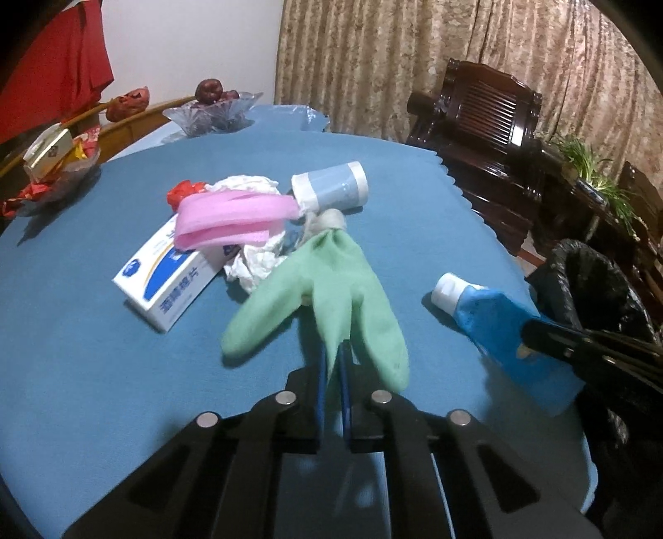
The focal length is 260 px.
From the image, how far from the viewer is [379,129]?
184.5 centimetres

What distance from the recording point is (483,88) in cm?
109.2

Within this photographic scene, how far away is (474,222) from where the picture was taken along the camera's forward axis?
1.002 ft

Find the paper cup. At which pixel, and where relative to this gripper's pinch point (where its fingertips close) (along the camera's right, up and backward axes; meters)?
(332, 191), offset (0.001, 0.124, -0.108)

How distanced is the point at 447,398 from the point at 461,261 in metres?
0.148

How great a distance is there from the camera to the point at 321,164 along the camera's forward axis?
35.8 cm

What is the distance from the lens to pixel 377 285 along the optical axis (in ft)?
0.542

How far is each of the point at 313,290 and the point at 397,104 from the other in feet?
7.026

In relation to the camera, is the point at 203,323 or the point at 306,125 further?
the point at 306,125

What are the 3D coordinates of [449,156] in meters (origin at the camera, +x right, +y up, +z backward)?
(0.574, 0.614, -1.036)

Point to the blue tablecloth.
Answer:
(104, 373)

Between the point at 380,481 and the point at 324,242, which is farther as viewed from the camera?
the point at 324,242

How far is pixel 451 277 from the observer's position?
18.1 cm

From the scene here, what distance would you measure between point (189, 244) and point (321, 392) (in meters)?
0.135

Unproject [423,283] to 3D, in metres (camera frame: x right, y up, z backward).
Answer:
(0.079, -0.001, -0.210)

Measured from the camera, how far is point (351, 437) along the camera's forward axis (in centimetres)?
6.6

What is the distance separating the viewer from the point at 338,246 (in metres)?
0.173

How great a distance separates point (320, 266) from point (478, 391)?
0.139 metres

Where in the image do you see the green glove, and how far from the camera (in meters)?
[332, 290], 0.146 meters

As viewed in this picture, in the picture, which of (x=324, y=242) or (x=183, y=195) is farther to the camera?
(x=183, y=195)
